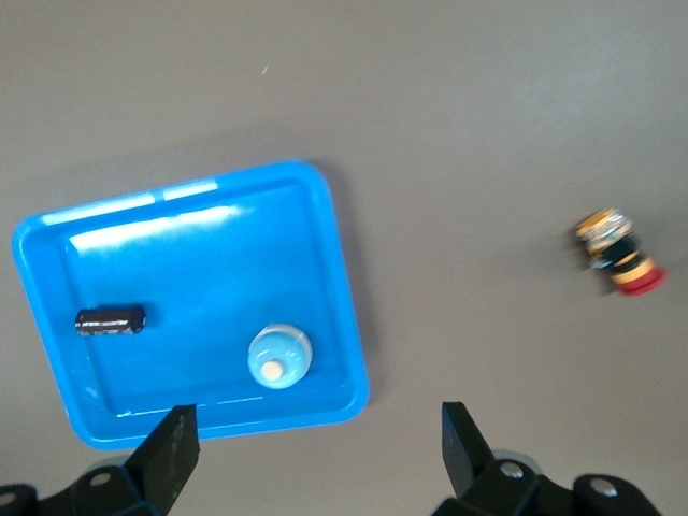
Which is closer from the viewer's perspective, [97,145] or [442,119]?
[442,119]

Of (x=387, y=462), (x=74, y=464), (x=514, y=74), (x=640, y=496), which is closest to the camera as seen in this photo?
(x=640, y=496)

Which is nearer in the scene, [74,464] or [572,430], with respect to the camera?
[572,430]

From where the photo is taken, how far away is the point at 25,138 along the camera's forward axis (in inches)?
16.86

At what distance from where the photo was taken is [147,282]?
442 mm

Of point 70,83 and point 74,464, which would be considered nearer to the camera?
point 70,83

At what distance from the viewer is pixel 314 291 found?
427 millimetres

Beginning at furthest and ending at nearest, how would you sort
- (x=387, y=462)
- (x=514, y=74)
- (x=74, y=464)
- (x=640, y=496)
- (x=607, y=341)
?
(x=74, y=464), (x=387, y=462), (x=607, y=341), (x=514, y=74), (x=640, y=496)

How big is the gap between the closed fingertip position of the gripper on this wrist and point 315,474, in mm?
361

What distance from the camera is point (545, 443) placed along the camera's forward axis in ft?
1.431

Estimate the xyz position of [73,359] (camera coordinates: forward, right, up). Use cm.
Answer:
(44.4, -29.3, -10.8)

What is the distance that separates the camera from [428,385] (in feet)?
1.434

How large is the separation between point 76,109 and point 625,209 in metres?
0.543

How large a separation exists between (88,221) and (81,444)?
0.911 ft

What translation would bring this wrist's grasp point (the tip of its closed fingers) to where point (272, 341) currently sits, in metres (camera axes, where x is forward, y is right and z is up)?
(0.250, -0.062, -0.021)

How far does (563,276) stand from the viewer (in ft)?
1.315

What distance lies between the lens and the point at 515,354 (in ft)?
1.381

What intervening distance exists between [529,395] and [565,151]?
9.65 inches

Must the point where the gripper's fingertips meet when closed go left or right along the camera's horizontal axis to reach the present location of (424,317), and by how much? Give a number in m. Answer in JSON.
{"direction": "right", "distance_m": 0.090}

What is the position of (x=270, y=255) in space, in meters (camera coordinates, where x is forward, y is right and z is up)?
(0.424, -0.077, 0.004)

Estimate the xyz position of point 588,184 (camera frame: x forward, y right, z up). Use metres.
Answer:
(0.382, 0.224, 0.070)

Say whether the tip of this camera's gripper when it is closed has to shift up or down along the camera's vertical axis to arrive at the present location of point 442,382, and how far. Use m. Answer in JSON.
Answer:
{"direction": "down", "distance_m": 0.069}

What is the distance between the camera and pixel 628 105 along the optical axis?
0.367 m

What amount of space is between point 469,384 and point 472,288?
0.339 ft

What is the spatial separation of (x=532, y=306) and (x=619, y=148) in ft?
0.540

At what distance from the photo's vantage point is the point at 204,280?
0.436m

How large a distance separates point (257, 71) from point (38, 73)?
0.226 meters
